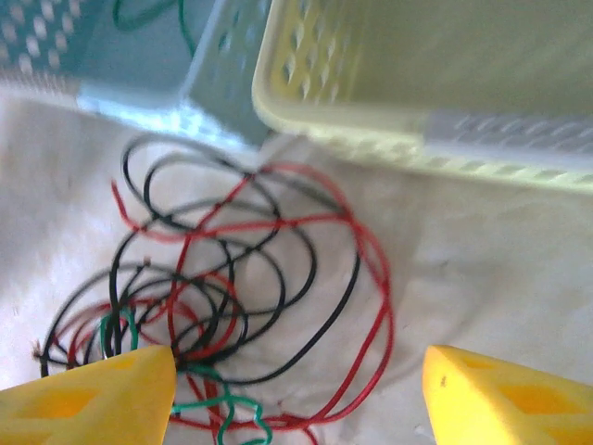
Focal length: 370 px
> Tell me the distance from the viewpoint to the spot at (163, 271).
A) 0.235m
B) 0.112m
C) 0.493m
A
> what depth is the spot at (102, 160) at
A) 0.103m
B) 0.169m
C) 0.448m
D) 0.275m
D
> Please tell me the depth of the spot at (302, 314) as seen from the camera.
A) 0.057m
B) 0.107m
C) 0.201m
C
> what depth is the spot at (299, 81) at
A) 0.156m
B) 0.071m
A
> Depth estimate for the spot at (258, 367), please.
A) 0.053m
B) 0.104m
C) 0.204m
C
